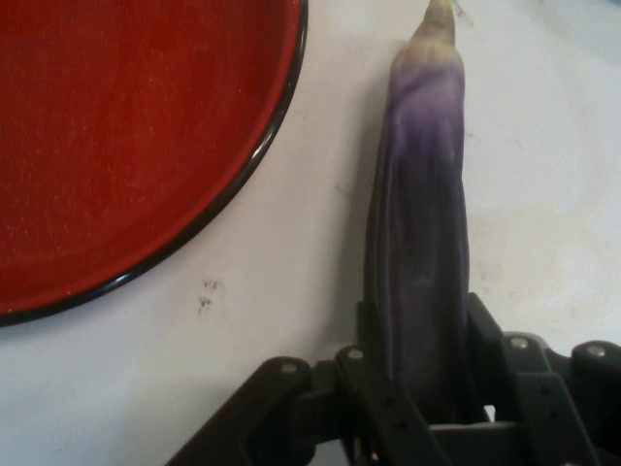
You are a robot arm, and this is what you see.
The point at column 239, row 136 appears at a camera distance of 8.8 in.
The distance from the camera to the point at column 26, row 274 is 8.6 in.
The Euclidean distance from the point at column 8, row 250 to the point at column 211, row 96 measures 3.8 in.
